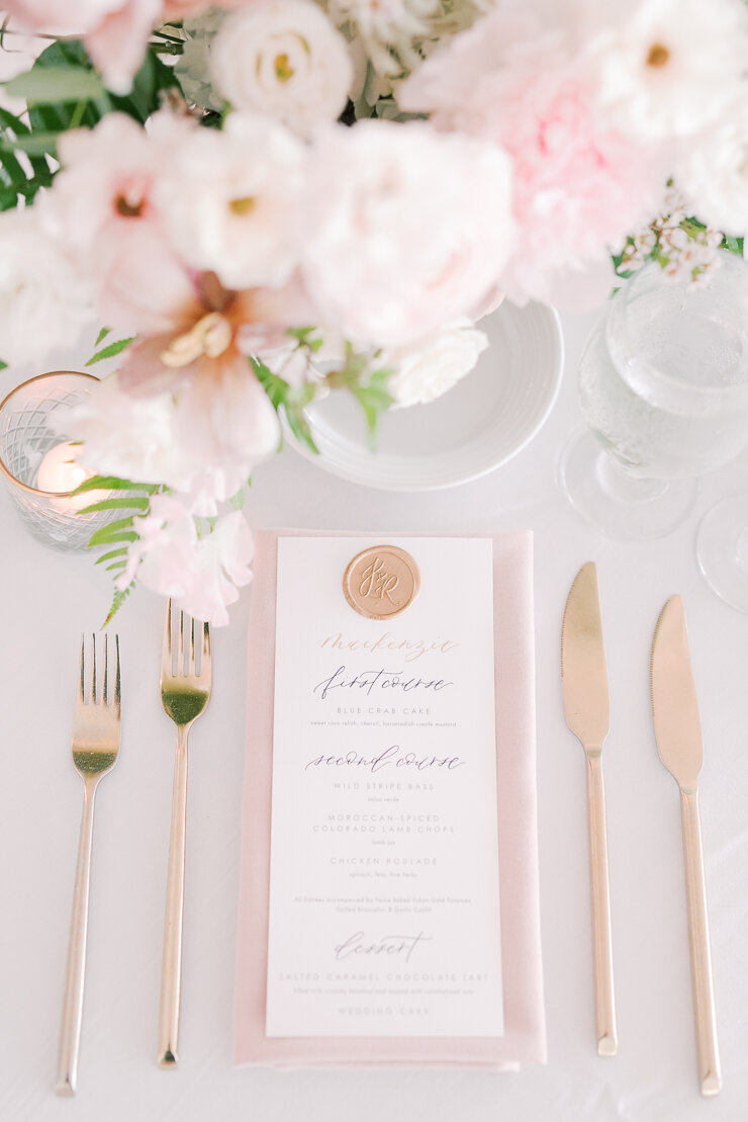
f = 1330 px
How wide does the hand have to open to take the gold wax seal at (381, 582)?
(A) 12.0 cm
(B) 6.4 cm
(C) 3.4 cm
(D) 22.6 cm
C
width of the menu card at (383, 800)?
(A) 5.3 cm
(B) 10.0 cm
B
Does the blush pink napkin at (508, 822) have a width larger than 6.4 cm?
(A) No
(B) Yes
B
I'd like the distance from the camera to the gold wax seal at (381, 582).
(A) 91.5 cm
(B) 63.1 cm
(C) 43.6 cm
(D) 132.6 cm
B
